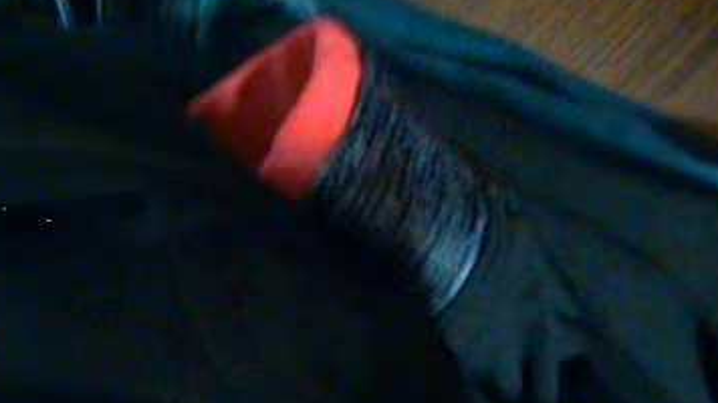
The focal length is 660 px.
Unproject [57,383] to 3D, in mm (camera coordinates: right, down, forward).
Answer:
(-49, 30, 109)

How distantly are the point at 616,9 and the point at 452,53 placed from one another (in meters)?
0.07

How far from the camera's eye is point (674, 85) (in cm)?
24.5

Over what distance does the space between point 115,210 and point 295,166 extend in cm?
3.4

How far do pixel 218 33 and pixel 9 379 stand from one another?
0.17 m

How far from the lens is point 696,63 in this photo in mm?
243

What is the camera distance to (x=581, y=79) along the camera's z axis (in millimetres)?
255

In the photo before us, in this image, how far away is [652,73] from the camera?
0.25m

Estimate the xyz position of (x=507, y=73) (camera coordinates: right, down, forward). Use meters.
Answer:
(0.057, -0.049, 0.250)

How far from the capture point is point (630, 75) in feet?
0.82

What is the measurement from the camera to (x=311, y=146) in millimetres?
122

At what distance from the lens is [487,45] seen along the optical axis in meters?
0.26

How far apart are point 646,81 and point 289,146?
18.1 centimetres

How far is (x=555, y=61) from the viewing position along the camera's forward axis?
0.26 metres

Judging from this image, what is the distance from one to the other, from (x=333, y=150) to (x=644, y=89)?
175 millimetres

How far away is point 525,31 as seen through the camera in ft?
0.86

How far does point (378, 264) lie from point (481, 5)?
17.4 centimetres

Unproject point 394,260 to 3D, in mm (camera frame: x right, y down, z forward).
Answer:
(7, 12, 130)
